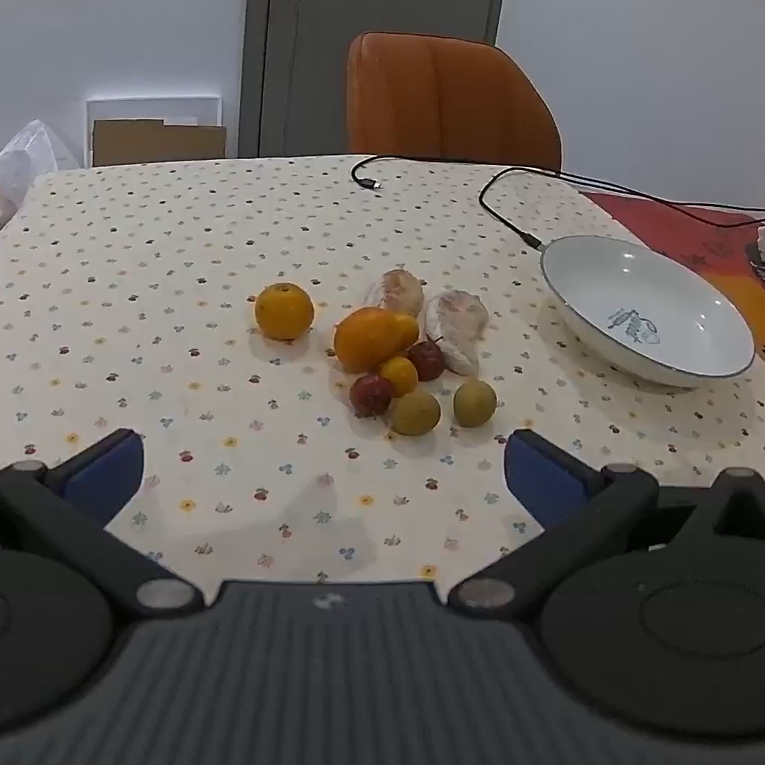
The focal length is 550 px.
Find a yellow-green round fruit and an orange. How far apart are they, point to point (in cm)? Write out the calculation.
Yellow-green round fruit: pixel (473, 402), depth ≈ 31.2 cm
Orange: pixel (286, 312), depth ≈ 35.7 cm
Difference across the image ≈ 12.5 cm
Depth difference = 35.7 − 31.2 = 4.5 cm
Distance = √(difference across the image² + depth difference²) = √(12.5² + 4.5²) = 13.3 cm
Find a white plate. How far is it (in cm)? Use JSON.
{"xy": [649, 315], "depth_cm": 43.8}
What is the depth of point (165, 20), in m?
1.538
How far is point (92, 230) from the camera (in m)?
0.477
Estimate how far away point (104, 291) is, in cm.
39.6
